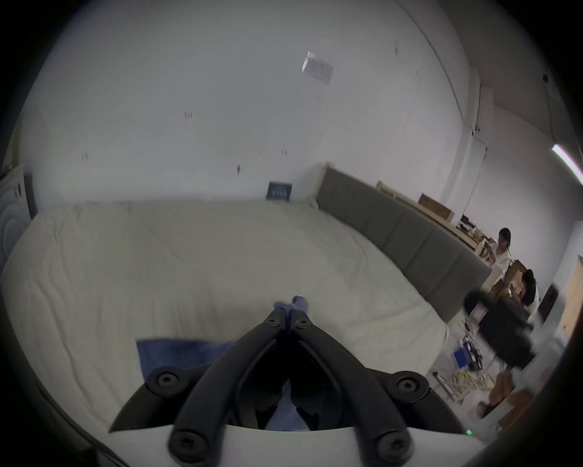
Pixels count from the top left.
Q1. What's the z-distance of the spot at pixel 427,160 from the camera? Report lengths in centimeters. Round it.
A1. 198 cm

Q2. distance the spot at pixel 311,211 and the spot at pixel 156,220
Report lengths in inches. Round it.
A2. 34 in

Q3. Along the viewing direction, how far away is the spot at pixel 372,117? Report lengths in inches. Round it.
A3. 46 in

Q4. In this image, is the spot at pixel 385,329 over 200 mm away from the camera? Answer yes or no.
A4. yes

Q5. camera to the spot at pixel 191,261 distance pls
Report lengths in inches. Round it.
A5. 18 in

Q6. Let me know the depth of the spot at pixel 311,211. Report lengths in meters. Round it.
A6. 1.09 m

